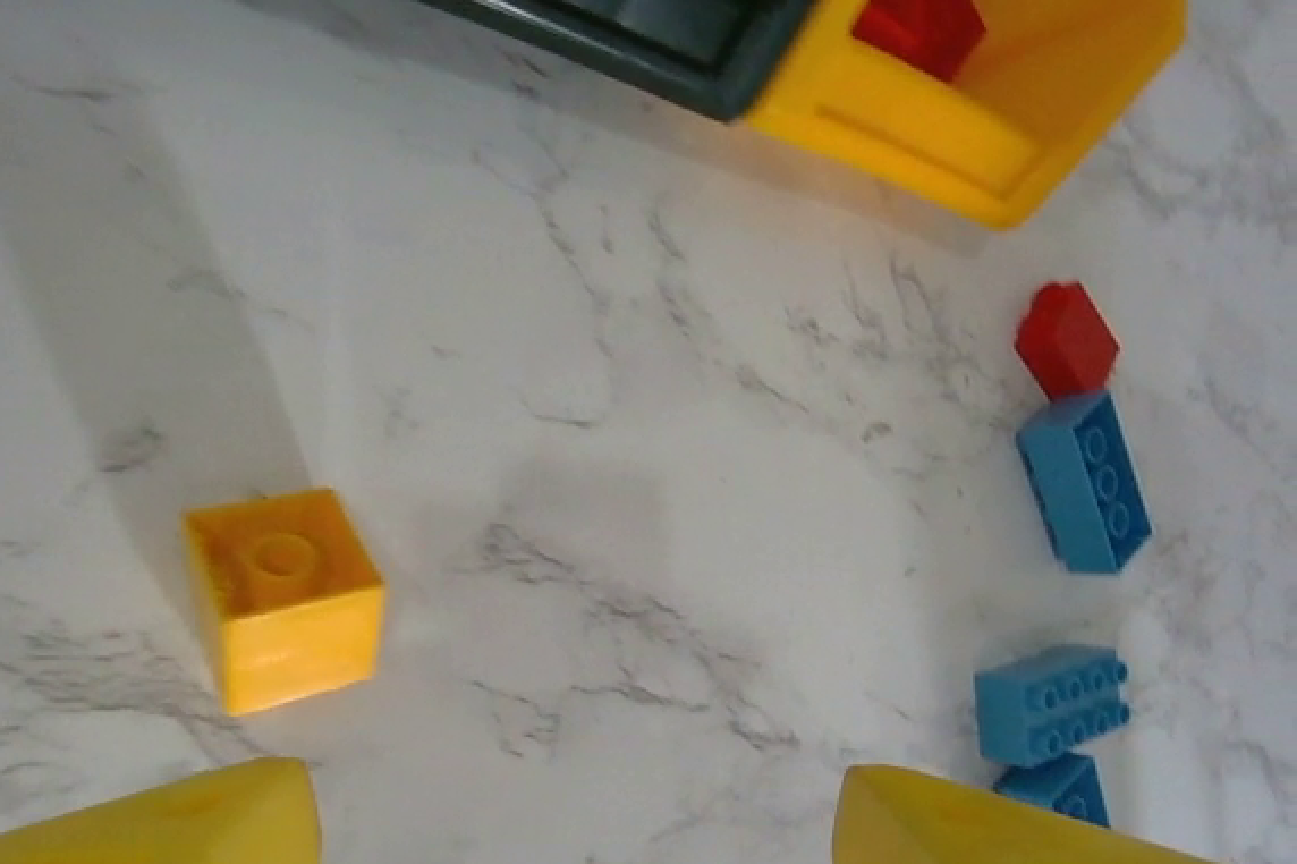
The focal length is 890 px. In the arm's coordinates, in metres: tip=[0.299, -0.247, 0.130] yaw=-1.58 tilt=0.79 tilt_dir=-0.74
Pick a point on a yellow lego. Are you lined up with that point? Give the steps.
Yellow lego: at (286, 579)
Spot straight below the gripper: (303, 691)
Error right in the picture ~ -0.006 m
Error up in the picture ~ 0.023 m
Picture right, in the arm's axes = (cos(yaw), sin(yaw)) = (cos(-1.58), sin(-1.58)) = (-0.009, -1.000)
Picture up, in the arm's axes = (-sin(yaw), cos(yaw)) = (1.000, -0.009)
Move = error right * picture right + error up * picture up = -0.006 * (-0.009, -1.000) + 0.023 * (1.000, -0.009) = (0.023, 0.006) m
Target = tip + move = (0.299, -0.247) + (0.023, 0.006) = (0.322, -0.241) m
Distance to move = sqrt(0.023**2 + 0.006**2) = 0.024 m
Lined up (within 0.02 m)? 0.024 >= 0.02, so no
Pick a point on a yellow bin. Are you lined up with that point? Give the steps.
Yellow bin: at (982, 144)
Spot straight below the gripper: (303, 691)
Error right in the picture ~ 0.191 m
Error up in the picture ~ 0.154 m
Picture right, in the arm's axes = (cos(yaw), sin(yaw)) = (cos(-1.58), sin(-1.58)) = (-0.009, -1.000)
Picture up, in the arm's axes = (-sin(yaw), cos(yaw)) = (1.000, -0.009)
Move = error right * picture right + error up * picture up = 0.191 * (-0.009, -1.000) + 0.154 * (1.000, -0.009) = (0.152, -0.192) m
Target = tip + move = (0.299, -0.247) + (0.152, -0.192) = (0.451, -0.439) m
Distance to move = sqrt(0.152**2 + (-0.192)**2) = 0.245 m
Lined up (within 0.02 m)? 0.245 >= 0.02, so no
